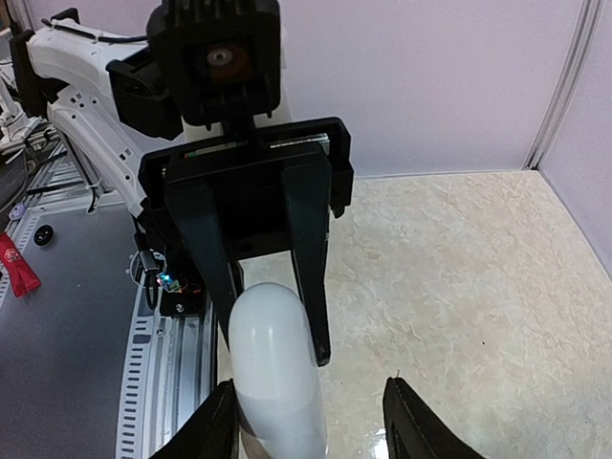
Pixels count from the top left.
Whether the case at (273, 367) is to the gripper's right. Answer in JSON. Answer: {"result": false}
